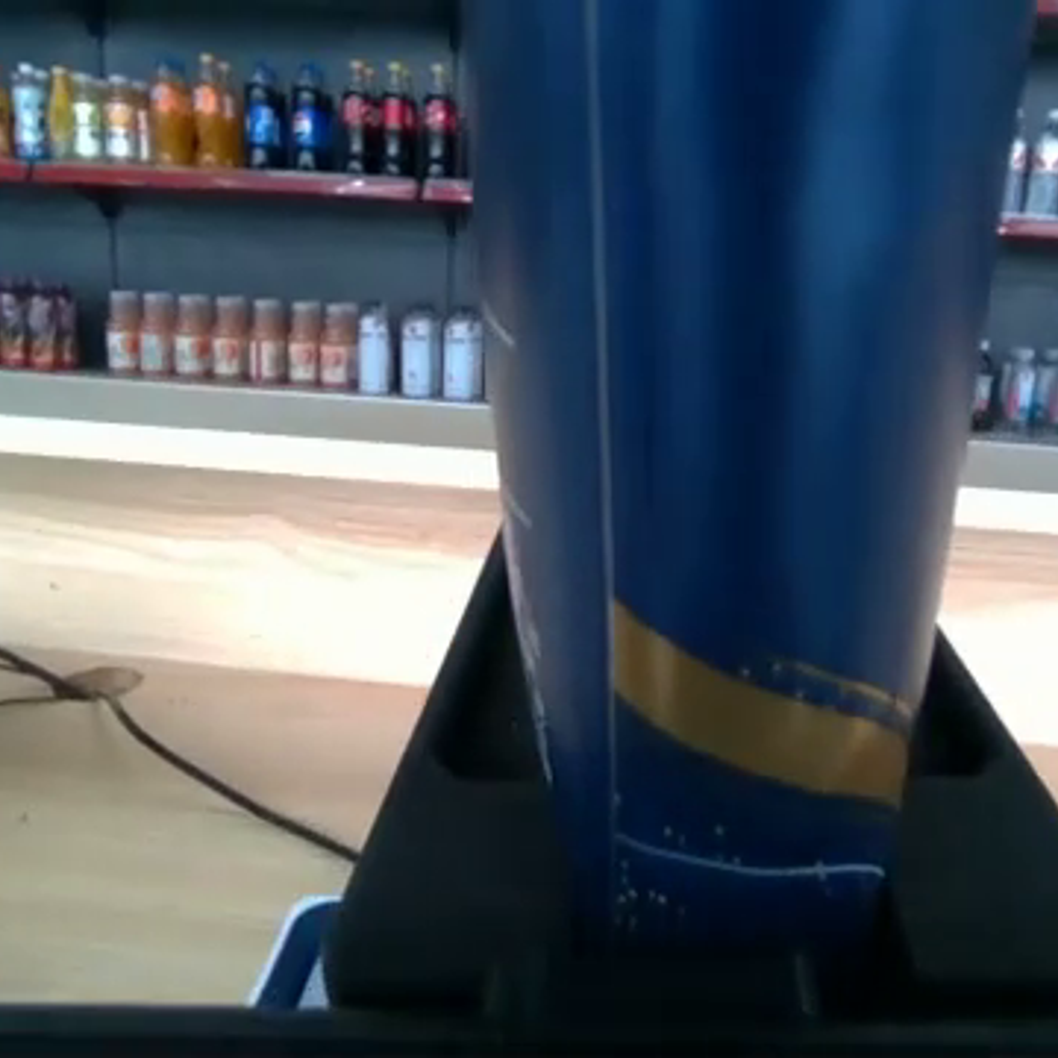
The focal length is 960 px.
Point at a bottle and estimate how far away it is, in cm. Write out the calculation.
Location: (265, 107)
Edges: (265, 66), (265, 168)
Span in pixels = 168 - 66 = 102 px
Physical span ≈ 20.0 cm
Distance from the camera = focal length * physical span / span in pixels = 960 * 20.0 / 102 = 188.2 cm
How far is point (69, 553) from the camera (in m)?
0.56
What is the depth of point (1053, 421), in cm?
184.4
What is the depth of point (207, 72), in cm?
182.8
